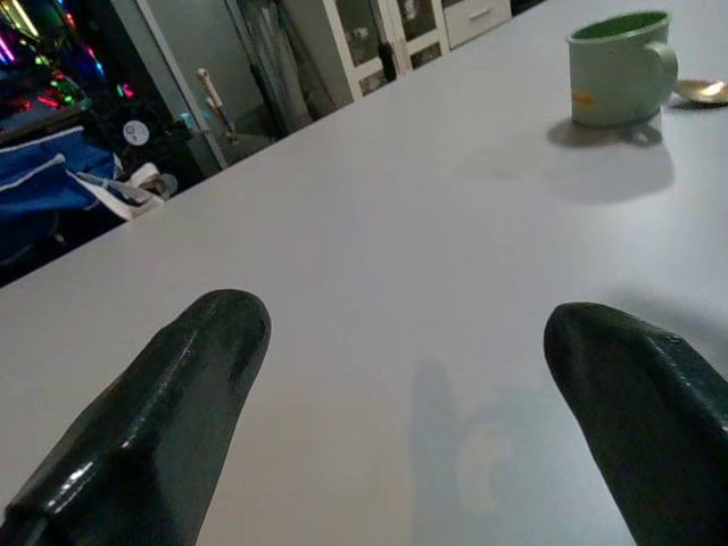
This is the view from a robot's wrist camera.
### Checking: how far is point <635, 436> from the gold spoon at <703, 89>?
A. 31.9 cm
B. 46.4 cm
B.

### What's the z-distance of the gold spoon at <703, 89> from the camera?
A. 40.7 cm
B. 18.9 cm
A.

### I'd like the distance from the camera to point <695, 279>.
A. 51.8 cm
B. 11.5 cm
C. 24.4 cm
C.

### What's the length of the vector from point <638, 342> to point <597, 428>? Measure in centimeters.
2.0 cm

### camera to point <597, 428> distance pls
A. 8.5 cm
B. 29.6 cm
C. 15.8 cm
A.

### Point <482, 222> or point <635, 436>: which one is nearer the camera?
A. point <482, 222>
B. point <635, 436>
B.

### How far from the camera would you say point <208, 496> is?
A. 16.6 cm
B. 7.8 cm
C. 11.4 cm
B.

